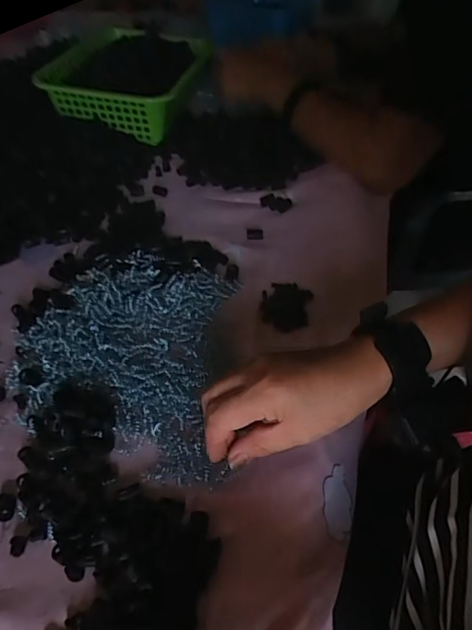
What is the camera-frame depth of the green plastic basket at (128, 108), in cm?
79.3
